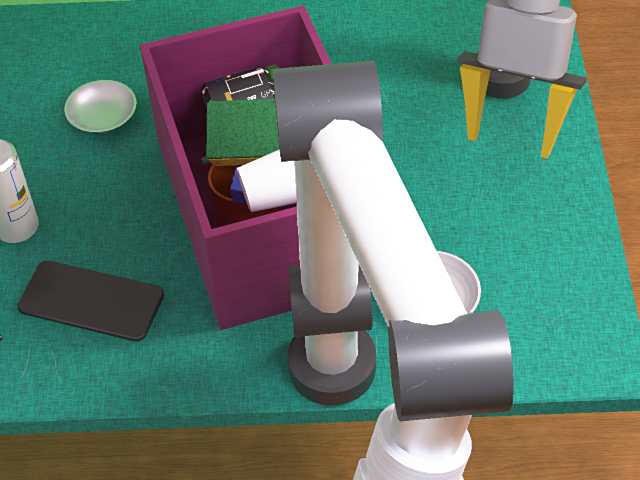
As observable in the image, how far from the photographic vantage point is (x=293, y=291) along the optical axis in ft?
4.131

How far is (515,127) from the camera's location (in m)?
1.614

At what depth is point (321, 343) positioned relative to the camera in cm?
131.3

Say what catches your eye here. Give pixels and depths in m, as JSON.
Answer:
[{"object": "bowl", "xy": [100, 106], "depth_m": 1.651}]

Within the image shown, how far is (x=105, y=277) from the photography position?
1.478 metres

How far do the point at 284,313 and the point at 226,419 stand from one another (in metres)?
0.143

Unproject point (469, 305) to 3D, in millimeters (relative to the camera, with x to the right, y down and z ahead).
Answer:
(168, 74, 1435)

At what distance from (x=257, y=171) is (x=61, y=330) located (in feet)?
0.971

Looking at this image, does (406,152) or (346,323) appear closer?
(346,323)

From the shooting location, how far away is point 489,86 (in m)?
1.630

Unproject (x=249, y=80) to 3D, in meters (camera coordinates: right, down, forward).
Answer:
(-0.083, -0.187, 1.500)

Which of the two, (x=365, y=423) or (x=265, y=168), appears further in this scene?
(x=365, y=423)

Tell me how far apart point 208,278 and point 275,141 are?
17.2 cm

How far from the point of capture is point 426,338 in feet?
2.914

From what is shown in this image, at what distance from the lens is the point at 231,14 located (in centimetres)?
175.6

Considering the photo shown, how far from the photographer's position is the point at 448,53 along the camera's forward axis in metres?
1.698

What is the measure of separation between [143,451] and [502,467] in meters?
0.585

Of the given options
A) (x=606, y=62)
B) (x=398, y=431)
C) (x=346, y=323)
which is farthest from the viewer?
(x=606, y=62)
